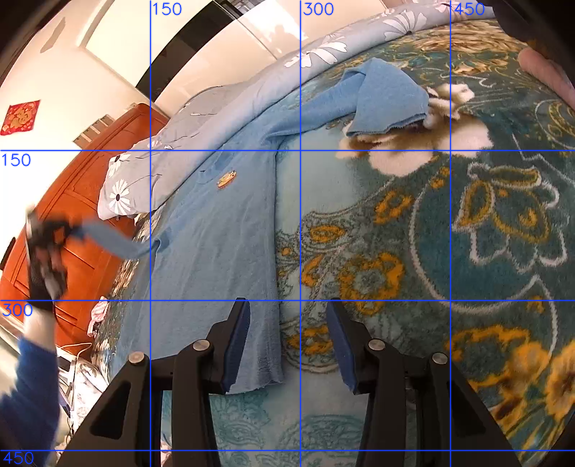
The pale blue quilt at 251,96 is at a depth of 0.500 m.
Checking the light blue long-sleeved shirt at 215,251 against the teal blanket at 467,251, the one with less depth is the teal blanket.
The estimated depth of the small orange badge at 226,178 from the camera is 0.369 m.
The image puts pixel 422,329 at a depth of 0.086 m.
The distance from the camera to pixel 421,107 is 0.123 m.
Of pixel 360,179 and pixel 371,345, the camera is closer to pixel 371,345.
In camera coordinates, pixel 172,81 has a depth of 1.298 m.
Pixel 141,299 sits 0.385 m from the camera.
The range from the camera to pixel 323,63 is 0.394 m.
